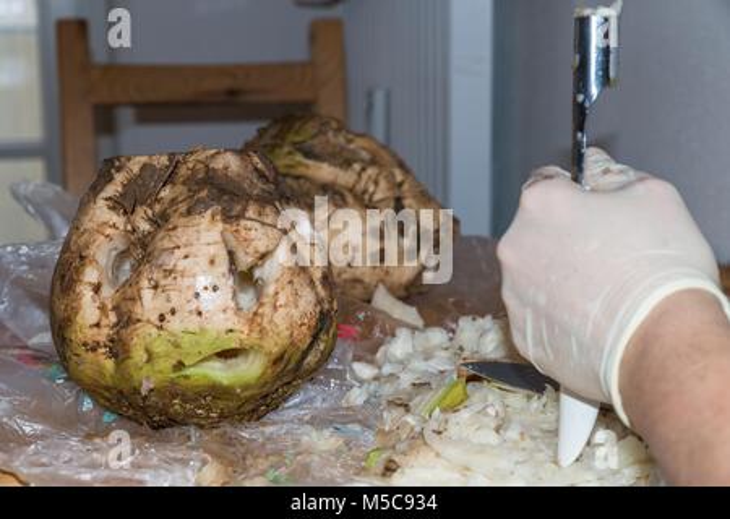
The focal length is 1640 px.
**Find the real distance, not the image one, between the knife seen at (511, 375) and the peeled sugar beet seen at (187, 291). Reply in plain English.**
17.2 centimetres or so.

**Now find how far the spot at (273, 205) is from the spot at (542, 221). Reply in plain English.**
Estimated: 15.0 centimetres.

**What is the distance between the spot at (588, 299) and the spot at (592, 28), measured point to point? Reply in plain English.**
Somewhere around 12.1 centimetres.

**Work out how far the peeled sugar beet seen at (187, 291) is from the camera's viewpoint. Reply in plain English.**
About 77.5 centimetres from the camera.

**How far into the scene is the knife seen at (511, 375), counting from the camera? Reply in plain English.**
Somewhere near 82.7 centimetres.

